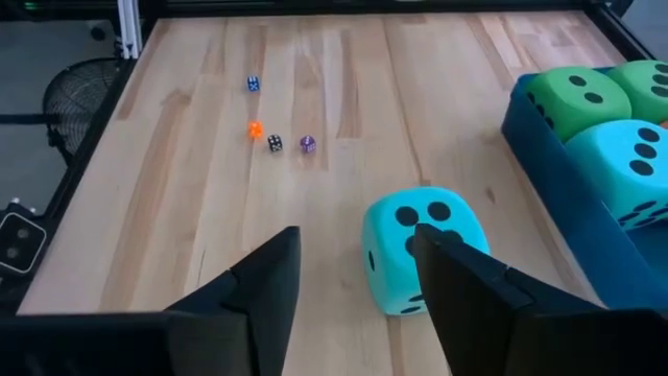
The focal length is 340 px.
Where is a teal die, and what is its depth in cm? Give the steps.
Position in the image: (618, 151)
Opposite edges: (616, 121), (616, 218)
Size in the image = 218 − 121 = 97 px
Physical size ≈ 8.9 cm
Distance from the camera = focal length × physical size / size in the image = 340 × 8.9 / 97 = 31.2 cm
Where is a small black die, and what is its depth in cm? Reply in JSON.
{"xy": [275, 139], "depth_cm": 39.1}
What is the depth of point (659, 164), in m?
0.280
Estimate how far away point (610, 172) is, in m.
0.284
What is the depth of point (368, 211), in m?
0.274
